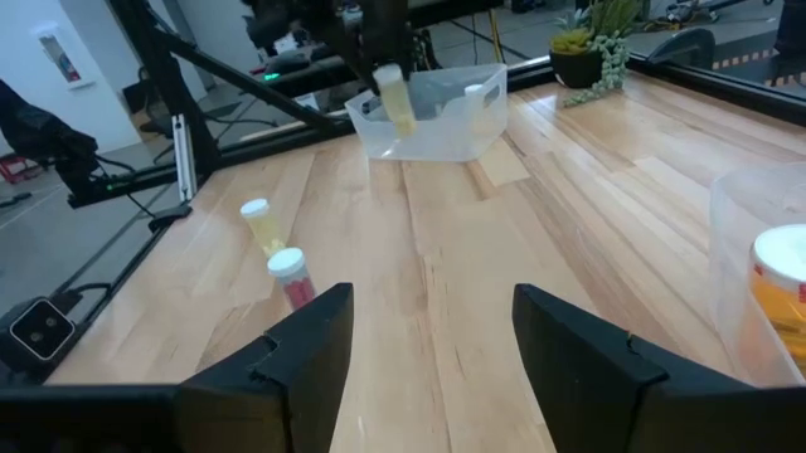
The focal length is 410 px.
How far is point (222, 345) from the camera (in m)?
0.328
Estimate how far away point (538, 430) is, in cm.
21.0
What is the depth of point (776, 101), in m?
0.412
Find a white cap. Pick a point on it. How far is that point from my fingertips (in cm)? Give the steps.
Where the fingertips would meet: pixel (439, 298), depth ≈ 10.9 cm
White cap: pixel (286, 262), depth ≈ 29.2 cm
Forward = object depth - fingertip depth = 29.2 - 10.9 = 18.3 cm
Right of the fingertips ≈ -9.2 cm
Down from the fingertips ≈ 0.5 cm
Distance = √(forward² + right² + down²) = √(18.3² + (-9.2)² + 0.5²) = 20.5 cm
